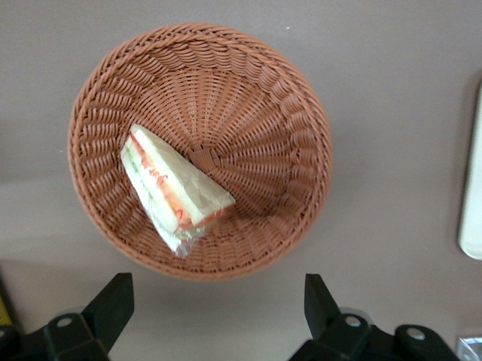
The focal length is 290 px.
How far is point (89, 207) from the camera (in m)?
0.341
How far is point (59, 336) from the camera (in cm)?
9.7
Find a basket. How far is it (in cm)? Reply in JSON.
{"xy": [205, 86], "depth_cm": 33.8}
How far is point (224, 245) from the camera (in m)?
0.391
